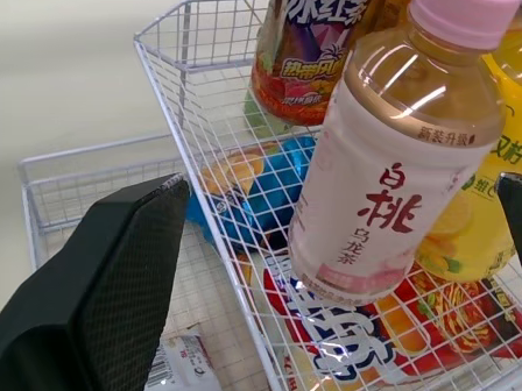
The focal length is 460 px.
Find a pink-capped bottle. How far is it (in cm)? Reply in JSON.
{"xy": [415, 120], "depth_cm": 14.5}
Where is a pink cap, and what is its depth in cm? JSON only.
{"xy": [466, 0], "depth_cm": 13.0}
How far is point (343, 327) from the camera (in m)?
0.279
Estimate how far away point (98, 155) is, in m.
0.421
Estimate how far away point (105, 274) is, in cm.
6.2
